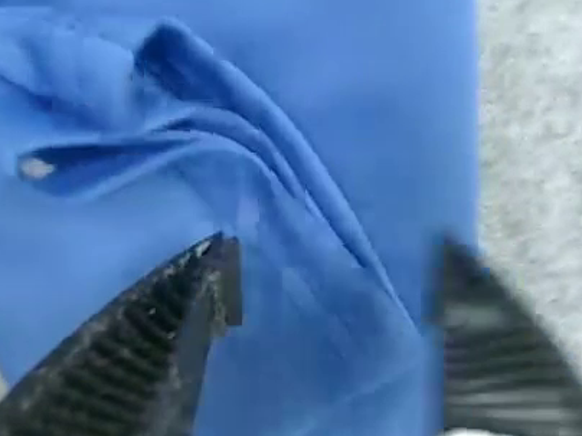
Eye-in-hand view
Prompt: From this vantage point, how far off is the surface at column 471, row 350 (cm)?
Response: That's 9.7 cm.

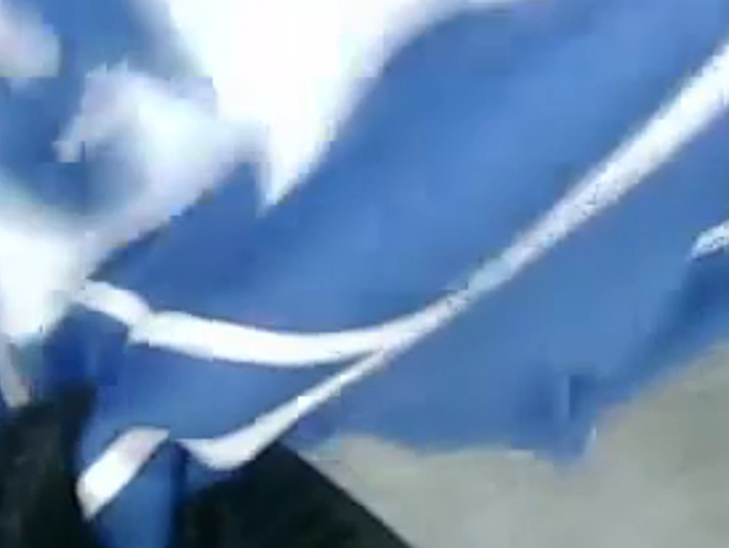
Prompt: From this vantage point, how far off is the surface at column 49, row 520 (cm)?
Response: That's 11.4 cm.

